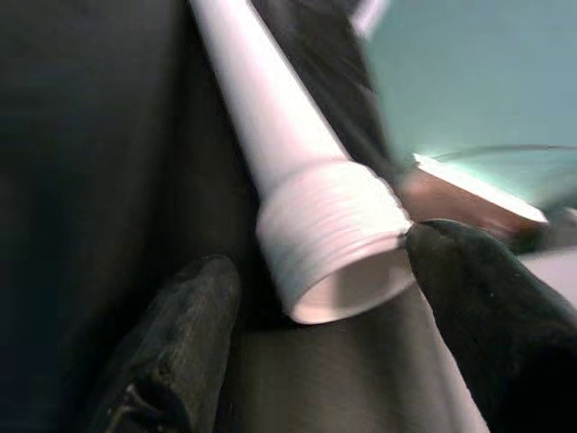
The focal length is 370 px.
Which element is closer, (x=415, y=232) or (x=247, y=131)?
(x=415, y=232)

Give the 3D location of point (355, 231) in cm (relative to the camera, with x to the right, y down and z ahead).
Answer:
(1.7, 0.5, 9.6)

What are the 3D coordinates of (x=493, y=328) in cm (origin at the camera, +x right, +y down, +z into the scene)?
(3.5, 2.0, 6.3)

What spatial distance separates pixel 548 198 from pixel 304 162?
0.95 m

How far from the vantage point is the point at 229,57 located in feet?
0.56

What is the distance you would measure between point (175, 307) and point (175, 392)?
0.057 ft

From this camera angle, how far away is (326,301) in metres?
0.11

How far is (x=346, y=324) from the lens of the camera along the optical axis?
0.12 metres

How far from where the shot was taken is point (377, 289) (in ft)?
0.37

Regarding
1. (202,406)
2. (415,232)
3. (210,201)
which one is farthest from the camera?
(210,201)

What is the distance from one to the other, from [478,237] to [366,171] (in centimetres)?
4.6

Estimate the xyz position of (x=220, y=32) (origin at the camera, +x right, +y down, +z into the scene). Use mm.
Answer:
(-35, -90, 185)

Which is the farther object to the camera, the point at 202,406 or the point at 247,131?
the point at 247,131

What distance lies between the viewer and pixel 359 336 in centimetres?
12.1

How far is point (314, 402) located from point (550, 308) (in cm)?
6.8

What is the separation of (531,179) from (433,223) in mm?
898

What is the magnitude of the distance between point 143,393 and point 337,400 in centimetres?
6.6

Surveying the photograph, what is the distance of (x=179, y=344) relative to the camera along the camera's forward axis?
0.209 ft

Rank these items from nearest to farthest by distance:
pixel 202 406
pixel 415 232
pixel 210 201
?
pixel 202 406, pixel 415 232, pixel 210 201

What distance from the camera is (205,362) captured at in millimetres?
68

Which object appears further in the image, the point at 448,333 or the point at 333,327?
the point at 333,327

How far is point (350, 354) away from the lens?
0.380ft

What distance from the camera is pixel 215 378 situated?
0.239ft
